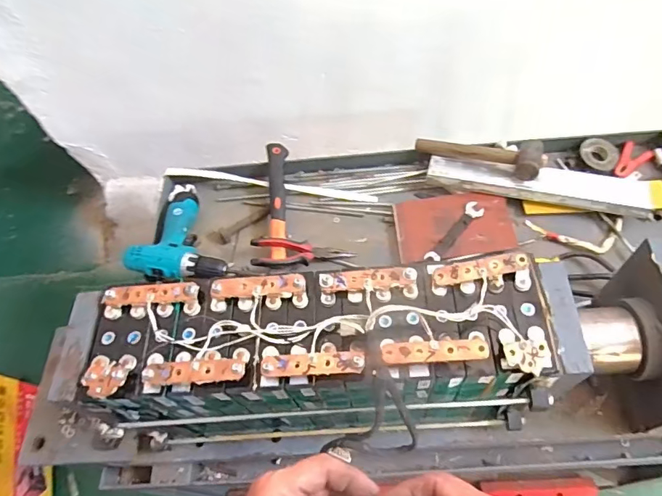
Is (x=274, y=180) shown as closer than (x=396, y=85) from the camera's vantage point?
Yes

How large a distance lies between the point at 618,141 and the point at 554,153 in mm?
128

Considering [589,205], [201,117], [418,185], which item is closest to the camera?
[589,205]

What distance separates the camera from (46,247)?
79.52 inches

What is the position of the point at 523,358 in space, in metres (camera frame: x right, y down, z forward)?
(0.192, 0.110, 0.463)

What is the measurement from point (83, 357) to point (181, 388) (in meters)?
0.125

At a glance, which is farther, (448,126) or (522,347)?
(448,126)

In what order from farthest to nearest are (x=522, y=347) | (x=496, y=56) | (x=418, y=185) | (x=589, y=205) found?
(x=496, y=56) → (x=418, y=185) → (x=589, y=205) → (x=522, y=347)

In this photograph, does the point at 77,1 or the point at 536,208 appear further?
the point at 77,1

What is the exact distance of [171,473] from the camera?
706mm

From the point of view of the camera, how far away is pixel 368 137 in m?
1.521

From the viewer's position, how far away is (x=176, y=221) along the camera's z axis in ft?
3.086

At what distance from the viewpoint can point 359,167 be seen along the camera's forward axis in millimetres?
1022

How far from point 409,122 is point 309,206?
0.631m

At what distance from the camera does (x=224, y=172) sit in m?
1.051

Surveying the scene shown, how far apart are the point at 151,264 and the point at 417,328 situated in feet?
1.804

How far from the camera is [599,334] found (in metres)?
0.548

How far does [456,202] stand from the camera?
2.985 feet

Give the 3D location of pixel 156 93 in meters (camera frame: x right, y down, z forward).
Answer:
(-0.569, -0.505, 1.587)

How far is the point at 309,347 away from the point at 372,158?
59.6 cm

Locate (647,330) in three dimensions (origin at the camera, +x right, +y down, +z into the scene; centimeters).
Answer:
(37.0, 9.7, 53.7)

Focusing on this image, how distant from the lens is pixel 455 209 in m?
0.904

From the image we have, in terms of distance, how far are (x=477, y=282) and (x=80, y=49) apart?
56.25 inches
